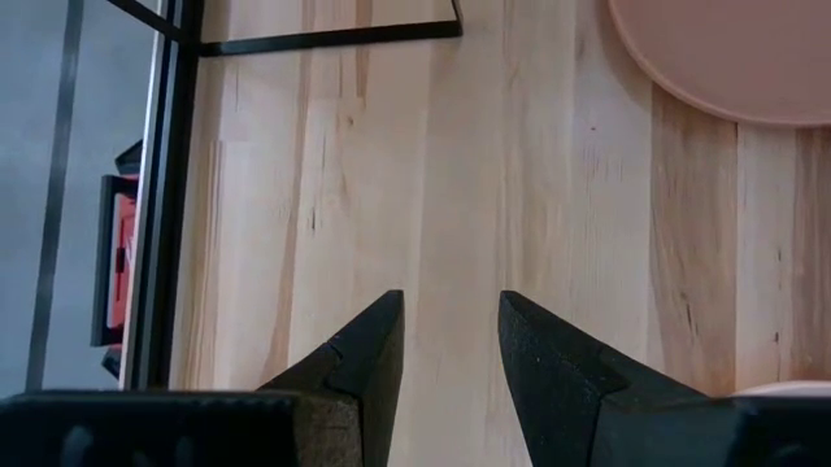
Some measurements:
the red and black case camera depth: 841 mm
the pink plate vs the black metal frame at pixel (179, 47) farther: The black metal frame
